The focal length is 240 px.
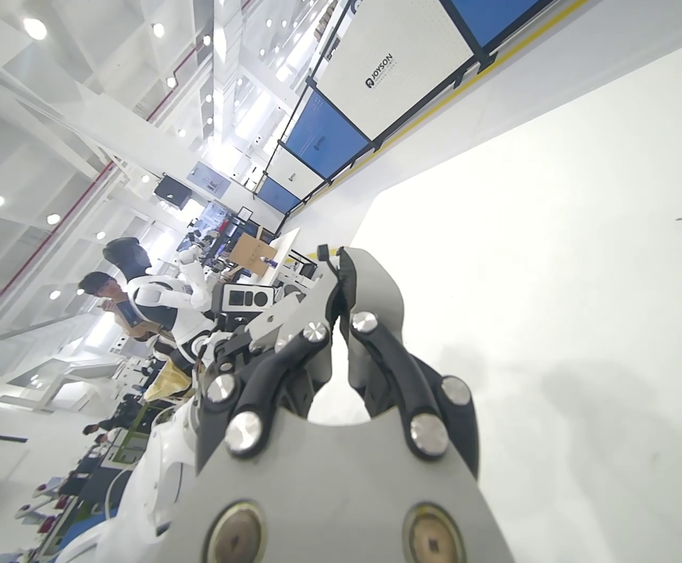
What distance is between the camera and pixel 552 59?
154.7 cm

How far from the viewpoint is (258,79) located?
14.891ft

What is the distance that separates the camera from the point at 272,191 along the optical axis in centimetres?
513.6

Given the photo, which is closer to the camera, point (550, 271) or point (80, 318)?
point (550, 271)

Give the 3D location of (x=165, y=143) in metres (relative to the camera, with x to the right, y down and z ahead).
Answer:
(-2.909, -1.839, 3.601)

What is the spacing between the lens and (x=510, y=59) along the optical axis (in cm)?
191.3

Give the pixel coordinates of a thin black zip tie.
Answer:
[324,255]

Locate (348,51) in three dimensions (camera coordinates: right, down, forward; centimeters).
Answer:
(-10.1, -228.0, 254.7)

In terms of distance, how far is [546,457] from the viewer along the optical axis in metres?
0.19

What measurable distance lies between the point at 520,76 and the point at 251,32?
4.78 metres

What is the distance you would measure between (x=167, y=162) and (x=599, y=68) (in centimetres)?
488.5

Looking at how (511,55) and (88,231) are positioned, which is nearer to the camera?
(511,55)

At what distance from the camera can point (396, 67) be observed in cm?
250.5

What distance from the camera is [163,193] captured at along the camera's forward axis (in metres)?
3.94

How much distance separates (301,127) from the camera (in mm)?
3650

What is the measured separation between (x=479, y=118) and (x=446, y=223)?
1977 millimetres

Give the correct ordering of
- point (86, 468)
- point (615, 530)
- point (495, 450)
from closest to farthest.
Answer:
point (615, 530) < point (495, 450) < point (86, 468)

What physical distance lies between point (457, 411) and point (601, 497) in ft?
0.66
